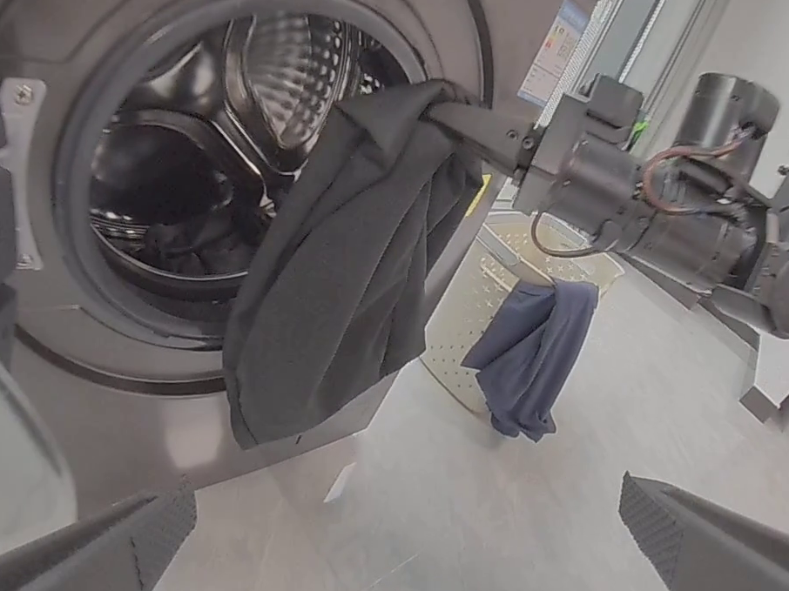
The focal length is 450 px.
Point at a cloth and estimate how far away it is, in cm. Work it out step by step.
Pixel: (529, 346)
Edges: (481, 337), (571, 367)
Span in the image = √((571 - 481)² + (367 - 337)²) = 95 px
Real span ≈ 17.2 cm
Distance from the camera = focal length · real span / span in the image = 450 · 17.2 / 95 = 81.5 cm
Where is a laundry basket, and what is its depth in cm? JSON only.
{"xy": [500, 258], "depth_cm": 81.8}
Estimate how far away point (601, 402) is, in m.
1.140
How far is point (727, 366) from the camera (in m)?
1.768
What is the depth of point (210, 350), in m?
0.421
